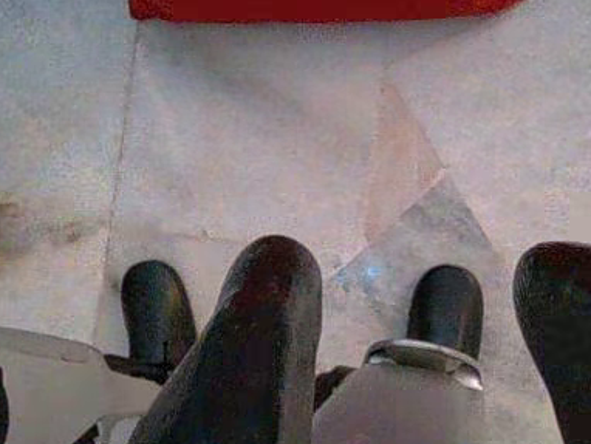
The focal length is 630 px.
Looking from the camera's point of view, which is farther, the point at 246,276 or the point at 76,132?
the point at 76,132

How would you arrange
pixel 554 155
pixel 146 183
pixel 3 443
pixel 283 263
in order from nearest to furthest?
pixel 283 263 < pixel 3 443 < pixel 554 155 < pixel 146 183

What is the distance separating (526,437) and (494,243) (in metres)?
0.196

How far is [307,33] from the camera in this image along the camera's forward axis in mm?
649

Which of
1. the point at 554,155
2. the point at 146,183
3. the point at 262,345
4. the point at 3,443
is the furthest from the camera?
the point at 146,183

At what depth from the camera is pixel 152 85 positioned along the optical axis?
682 millimetres

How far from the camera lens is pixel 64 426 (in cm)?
39.8

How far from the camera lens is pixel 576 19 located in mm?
594

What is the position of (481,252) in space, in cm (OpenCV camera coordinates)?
(18.6, 3.1, 61.3)

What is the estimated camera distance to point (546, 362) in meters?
0.092

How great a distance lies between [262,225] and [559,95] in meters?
0.327

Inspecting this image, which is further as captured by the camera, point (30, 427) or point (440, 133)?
point (440, 133)

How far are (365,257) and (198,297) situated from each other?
0.599 ft

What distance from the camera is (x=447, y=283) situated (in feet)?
1.956

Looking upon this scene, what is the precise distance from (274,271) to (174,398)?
0.027 meters

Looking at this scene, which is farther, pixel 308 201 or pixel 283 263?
pixel 308 201

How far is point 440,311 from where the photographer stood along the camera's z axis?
0.582 m

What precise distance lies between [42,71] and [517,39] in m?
0.508

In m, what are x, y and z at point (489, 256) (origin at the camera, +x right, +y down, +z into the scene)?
(0.194, 0.034, 0.611)

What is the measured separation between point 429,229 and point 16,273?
1.489ft

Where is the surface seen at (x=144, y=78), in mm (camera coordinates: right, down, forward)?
(-161, -154, 684)

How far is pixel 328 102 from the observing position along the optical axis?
0.645 m

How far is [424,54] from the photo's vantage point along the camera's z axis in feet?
2.047
